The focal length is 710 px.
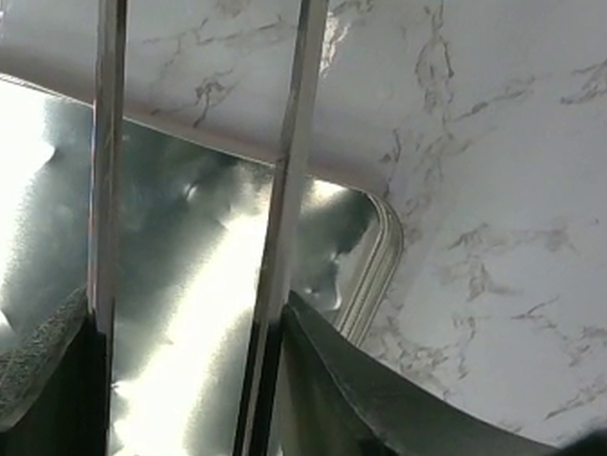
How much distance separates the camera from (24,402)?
0.274ft

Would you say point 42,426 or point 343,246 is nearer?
point 42,426

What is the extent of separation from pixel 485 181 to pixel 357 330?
0.221ft

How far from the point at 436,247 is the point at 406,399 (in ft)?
0.526

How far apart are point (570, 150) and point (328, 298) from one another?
91 mm

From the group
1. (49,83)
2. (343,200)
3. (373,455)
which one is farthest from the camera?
(343,200)

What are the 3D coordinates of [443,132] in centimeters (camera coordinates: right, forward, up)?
(4.3, 23.1, 3.0)

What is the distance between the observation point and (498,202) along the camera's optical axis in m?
0.242

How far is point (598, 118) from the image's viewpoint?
23.2cm

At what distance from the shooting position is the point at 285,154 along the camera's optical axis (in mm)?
229

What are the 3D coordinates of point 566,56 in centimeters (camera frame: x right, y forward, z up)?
(7.8, 22.3, 5.1)

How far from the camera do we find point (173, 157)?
0.746 feet

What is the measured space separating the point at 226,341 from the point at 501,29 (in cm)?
13.9

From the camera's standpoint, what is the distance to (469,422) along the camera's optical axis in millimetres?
85

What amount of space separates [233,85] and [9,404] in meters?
0.152

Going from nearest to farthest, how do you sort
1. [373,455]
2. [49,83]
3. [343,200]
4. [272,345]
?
[373,455] → [272,345] → [49,83] → [343,200]

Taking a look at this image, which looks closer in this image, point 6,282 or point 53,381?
point 53,381

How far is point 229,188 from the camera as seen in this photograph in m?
0.233

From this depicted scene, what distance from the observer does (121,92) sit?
0.712ft

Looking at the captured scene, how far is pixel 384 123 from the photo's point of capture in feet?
0.749

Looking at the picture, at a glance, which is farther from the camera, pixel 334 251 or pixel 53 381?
pixel 334 251

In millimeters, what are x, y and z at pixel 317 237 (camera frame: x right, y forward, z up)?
(4, 242, -3)

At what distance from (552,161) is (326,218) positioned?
0.073 metres
